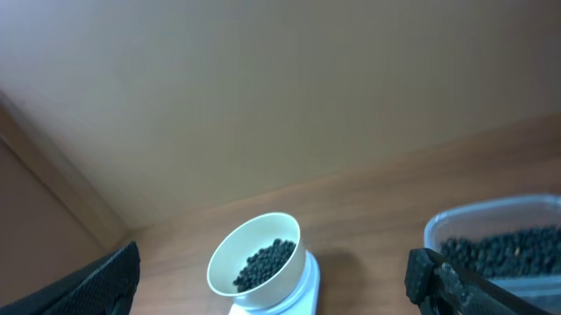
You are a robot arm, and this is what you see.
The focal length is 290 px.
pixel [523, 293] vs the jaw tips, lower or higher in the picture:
lower
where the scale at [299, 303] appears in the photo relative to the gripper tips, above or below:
below
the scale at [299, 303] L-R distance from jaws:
right: 3.1 centimeters
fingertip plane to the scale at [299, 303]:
22.2 centimeters
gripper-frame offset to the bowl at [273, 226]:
left: 0.9 centimeters, down: 26.1 centimeters, forward: 35.0 centimeters
